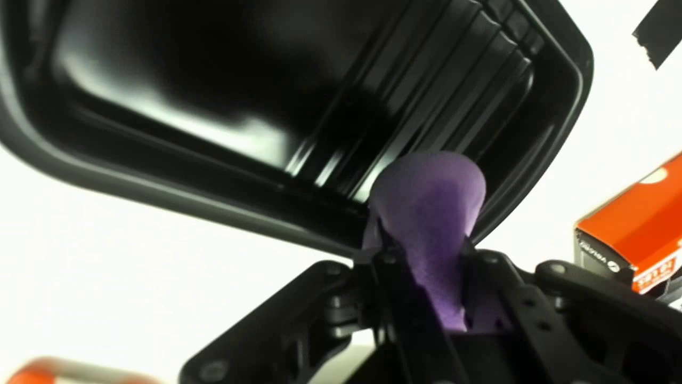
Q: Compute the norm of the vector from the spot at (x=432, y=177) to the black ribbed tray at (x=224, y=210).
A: Looks like 84 millimeters.
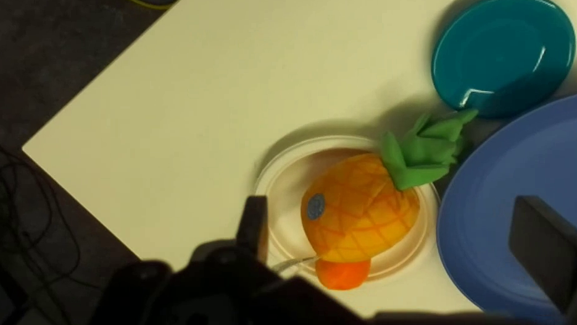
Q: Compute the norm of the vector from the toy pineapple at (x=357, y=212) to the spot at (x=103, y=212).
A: Looks like 300 millimeters.
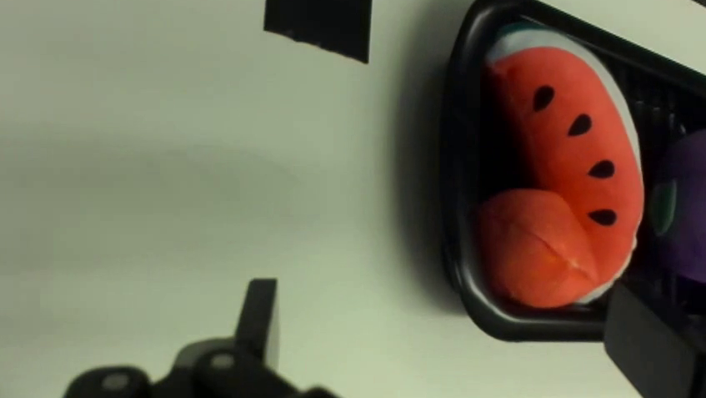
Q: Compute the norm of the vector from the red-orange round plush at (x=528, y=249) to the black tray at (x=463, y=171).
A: Looks like 41 millimeters.
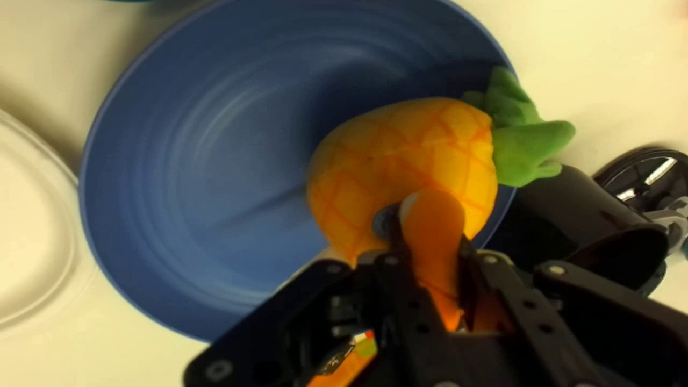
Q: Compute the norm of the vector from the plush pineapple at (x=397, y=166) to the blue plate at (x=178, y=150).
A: Looks like 119 millimeters.
